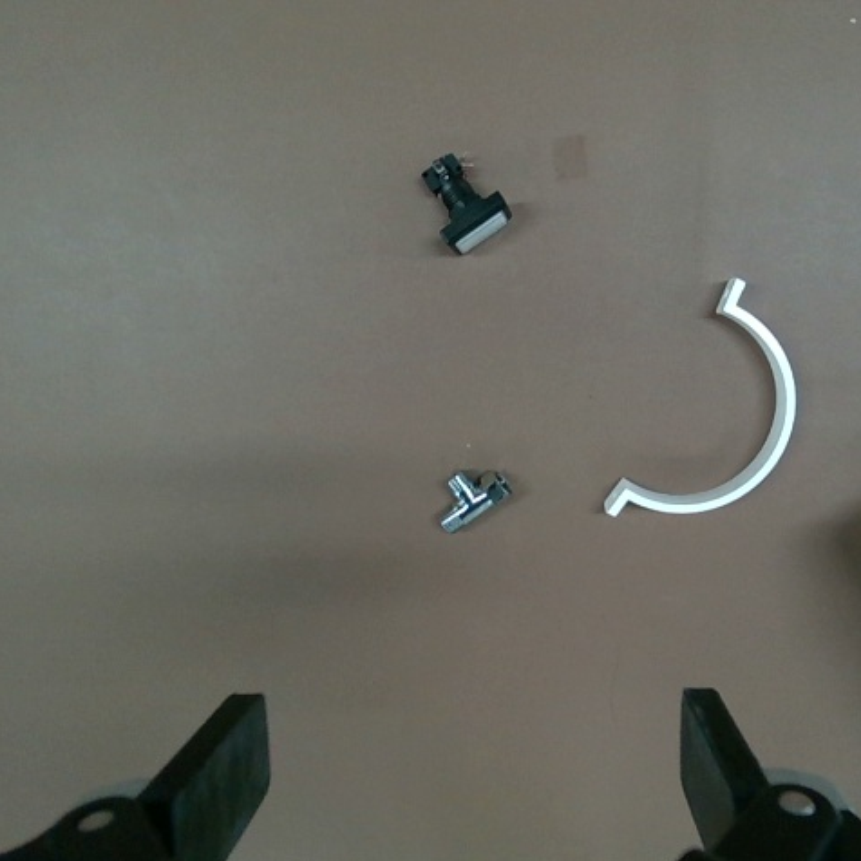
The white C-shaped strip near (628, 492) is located 370 mm from the end effector's fingertips.
